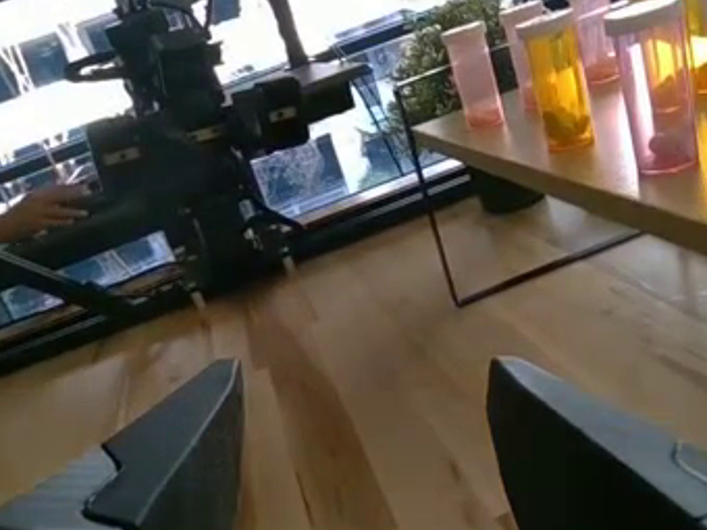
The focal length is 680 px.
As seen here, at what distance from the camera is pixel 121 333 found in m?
0.72

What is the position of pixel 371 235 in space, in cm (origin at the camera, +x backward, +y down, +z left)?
(-77.6, -3.3, -1.9)

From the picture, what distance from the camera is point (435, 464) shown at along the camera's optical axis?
1.245 ft

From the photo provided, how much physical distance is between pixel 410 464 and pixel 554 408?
313 millimetres

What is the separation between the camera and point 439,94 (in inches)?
24.33

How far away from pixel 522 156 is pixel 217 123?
12.75 inches

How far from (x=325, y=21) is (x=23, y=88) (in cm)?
158.9

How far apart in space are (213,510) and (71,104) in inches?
144.58

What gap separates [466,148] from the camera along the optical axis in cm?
39.5

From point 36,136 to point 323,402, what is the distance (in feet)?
11.09

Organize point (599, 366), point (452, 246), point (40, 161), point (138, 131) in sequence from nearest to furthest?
1. point (599, 366)
2. point (138, 131)
3. point (452, 246)
4. point (40, 161)

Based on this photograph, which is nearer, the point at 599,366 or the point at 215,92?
the point at 599,366

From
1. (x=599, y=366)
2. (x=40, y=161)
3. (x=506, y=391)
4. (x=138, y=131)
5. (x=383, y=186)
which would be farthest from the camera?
(x=40, y=161)

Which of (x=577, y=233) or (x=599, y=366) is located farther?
(x=577, y=233)

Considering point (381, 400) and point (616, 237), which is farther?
point (616, 237)

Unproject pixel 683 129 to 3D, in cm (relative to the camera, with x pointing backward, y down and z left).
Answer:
(-26.2, -5.1, -12.4)

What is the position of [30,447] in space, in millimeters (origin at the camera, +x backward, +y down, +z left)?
(-538, 151, 268)

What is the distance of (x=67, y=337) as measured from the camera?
2.420 ft

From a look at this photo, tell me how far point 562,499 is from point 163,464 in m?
0.05

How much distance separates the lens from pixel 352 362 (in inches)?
20.20

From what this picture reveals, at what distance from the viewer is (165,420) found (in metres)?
0.08

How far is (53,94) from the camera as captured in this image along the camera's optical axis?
331.4 cm

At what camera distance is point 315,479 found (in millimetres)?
397
